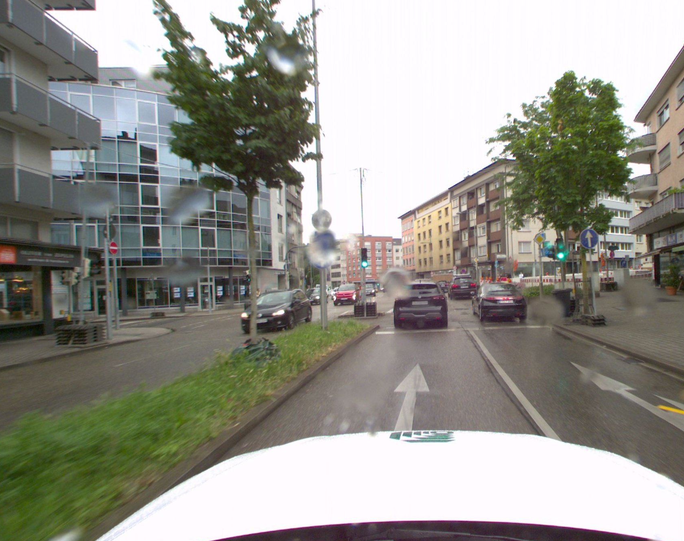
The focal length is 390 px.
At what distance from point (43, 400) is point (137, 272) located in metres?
28.0

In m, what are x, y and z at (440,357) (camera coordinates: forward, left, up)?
(7.64, -2.01, -1.73)

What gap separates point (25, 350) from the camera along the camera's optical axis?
13646mm

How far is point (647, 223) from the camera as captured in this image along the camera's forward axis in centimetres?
2157

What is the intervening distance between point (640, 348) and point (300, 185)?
7375 millimetres

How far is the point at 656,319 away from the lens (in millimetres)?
10474

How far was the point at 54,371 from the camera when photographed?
32.5 feet

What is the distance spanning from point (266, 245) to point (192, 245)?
627 centimetres

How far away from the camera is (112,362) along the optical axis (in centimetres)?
1044

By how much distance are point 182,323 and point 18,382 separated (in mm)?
14230

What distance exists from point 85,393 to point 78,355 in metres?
6.97

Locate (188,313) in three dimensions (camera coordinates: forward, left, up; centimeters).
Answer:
(3243, 1112, -323)

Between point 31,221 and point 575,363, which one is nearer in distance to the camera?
point 575,363

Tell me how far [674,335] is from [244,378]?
9277 mm

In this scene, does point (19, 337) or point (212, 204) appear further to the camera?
point (212, 204)

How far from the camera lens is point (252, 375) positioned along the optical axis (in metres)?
5.95

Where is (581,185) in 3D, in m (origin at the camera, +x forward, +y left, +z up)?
(12.02, -8.06, 2.84)

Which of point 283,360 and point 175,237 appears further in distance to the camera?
point 175,237

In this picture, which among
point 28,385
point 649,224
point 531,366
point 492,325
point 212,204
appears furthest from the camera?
point 212,204

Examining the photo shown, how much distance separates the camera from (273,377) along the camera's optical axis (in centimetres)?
606

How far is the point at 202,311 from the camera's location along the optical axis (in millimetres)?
33841

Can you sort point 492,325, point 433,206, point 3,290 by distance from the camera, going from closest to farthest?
point 492,325
point 3,290
point 433,206

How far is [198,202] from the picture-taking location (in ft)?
110
